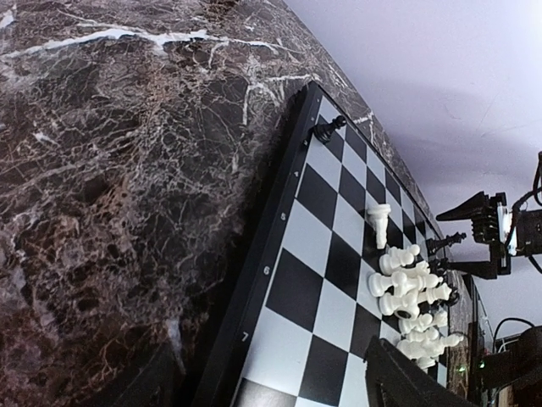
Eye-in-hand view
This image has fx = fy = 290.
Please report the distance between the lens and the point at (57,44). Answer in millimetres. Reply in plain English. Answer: Around 108 millimetres.
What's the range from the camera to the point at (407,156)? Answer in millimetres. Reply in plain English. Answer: 455 millimetres.
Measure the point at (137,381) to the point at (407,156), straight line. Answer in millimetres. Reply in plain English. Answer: Around 499 millimetres, point to point.
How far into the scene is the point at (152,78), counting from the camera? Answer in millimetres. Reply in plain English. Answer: Maybe 144 millimetres.
